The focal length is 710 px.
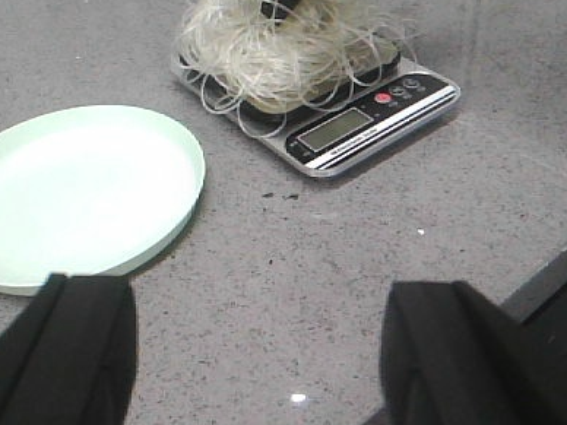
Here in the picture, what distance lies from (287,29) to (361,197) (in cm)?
12.8

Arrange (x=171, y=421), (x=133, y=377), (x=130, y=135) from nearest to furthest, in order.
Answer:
(x=133, y=377) → (x=171, y=421) → (x=130, y=135)

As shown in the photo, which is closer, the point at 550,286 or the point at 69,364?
the point at 69,364

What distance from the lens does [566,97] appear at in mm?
547

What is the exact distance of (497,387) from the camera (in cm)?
9.2

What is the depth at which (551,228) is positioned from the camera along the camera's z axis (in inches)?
17.54

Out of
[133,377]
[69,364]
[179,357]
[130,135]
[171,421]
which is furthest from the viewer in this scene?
[130,135]

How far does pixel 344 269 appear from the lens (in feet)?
1.416

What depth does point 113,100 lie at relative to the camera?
0.588m

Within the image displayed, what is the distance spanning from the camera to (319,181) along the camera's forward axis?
491 mm

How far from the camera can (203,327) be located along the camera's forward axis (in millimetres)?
407

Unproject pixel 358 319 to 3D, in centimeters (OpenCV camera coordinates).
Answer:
(4.2, 5.9, 40.4)

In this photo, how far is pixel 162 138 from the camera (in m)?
0.520

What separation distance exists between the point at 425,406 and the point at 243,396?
291 millimetres

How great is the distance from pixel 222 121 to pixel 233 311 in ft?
0.615

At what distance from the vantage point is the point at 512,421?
88 mm

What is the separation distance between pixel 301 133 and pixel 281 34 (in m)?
0.071

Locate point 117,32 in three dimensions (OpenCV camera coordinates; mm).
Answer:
(-161, -174, 681)

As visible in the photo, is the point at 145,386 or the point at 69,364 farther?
the point at 145,386

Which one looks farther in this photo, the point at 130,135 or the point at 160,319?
the point at 130,135

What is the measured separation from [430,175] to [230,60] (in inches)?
6.31

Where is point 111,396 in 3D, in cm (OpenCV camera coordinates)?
(-2.3, 2.5, 9.8)

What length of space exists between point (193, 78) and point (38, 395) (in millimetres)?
491
